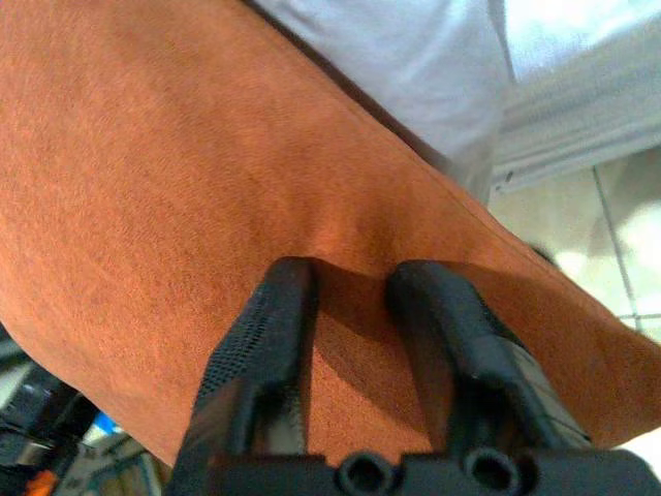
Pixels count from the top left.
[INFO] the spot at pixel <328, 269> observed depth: 4.0 inches
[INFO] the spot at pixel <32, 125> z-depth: 4.2 inches
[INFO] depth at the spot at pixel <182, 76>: 4.1 inches
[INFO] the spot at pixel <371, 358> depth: 4.1 inches
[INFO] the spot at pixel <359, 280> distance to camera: 4.0 inches
